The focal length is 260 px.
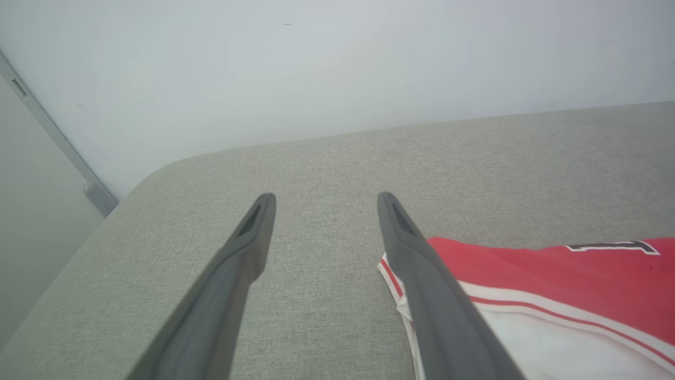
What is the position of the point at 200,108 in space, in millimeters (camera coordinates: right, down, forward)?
(-312, -165, 579)

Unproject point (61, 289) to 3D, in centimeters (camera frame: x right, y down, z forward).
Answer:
(-30.8, 12.2, 26.7)

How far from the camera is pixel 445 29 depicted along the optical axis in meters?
0.48

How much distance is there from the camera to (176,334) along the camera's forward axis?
2.15 inches

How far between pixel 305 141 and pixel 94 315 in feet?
1.13

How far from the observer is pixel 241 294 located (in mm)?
74

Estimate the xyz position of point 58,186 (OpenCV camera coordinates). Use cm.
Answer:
(-69.3, 1.5, 60.2)

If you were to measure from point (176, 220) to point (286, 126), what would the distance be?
0.35 meters

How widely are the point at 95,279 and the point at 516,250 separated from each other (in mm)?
423

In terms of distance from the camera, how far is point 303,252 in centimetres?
24.9

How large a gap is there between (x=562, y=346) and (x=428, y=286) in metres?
0.17

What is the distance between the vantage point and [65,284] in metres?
0.27

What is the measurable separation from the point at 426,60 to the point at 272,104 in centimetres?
33.8

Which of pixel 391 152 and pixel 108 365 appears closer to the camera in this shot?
pixel 108 365

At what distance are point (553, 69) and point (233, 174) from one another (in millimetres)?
678

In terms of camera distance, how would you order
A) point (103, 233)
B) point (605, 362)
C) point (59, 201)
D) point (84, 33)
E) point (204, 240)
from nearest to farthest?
point (605, 362), point (204, 240), point (103, 233), point (84, 33), point (59, 201)

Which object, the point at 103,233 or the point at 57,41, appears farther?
the point at 57,41

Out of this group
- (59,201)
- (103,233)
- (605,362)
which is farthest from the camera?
(59,201)

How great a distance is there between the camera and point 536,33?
48.8 centimetres

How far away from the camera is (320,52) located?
1.669ft

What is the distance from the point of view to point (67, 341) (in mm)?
215

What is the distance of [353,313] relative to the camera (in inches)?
7.87

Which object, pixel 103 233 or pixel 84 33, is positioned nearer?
pixel 103 233
